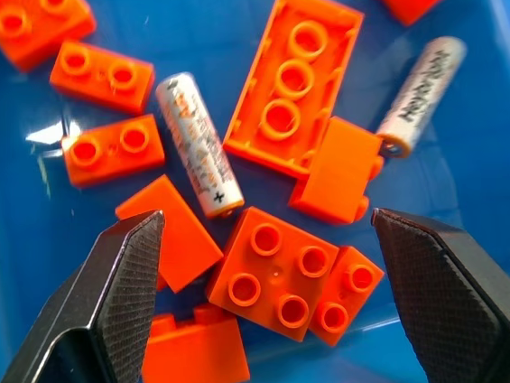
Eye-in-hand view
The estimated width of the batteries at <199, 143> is 1.5 cm.
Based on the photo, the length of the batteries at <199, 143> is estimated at 5.1 cm.
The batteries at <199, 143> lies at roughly 12.2 cm from the camera.
